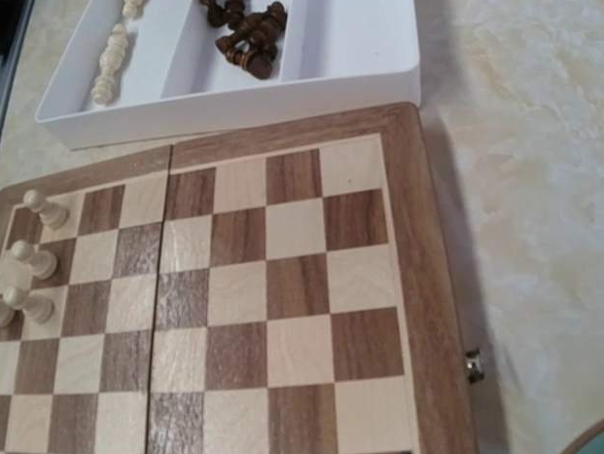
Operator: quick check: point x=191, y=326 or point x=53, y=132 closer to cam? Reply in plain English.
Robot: Depth-wise, of point x=191, y=326 and point x=53, y=132, the nearer is point x=191, y=326.
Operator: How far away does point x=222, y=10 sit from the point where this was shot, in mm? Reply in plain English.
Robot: The depth of point x=222, y=10 is 364 mm.
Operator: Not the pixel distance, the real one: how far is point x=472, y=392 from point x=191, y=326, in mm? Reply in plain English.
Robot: The real-world distance between point x=472, y=392 and point x=191, y=326 is approximately 135 mm.
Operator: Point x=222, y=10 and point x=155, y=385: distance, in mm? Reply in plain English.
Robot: A straight line from point x=222, y=10 to point x=155, y=385 would be 281 mm long.
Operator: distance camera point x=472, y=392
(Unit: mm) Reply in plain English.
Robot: The camera is separated from point x=472, y=392 by 213 mm.
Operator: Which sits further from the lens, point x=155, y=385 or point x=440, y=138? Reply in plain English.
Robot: Between point x=440, y=138 and point x=155, y=385, the object deeper in the scene is point x=440, y=138.
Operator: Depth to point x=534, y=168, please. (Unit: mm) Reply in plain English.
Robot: The distance from the camera to point x=534, y=168 is 255 mm.
